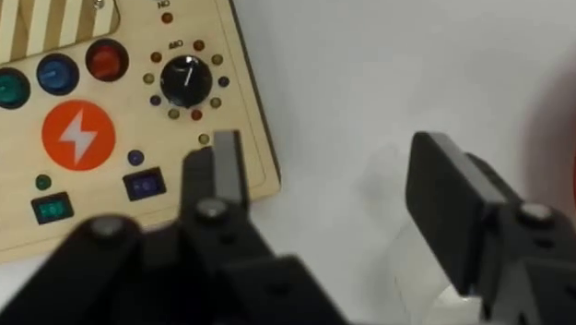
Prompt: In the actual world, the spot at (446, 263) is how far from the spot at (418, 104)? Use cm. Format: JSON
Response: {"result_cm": 23.7}

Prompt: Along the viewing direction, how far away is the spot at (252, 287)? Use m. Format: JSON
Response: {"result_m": 0.099}

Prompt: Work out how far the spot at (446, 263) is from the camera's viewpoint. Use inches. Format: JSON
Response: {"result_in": 6.3}

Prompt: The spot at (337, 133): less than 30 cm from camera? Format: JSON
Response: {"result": false}

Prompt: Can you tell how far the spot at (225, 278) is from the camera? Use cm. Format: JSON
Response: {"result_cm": 10.1}

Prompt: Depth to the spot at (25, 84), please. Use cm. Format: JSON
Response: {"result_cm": 34.0}

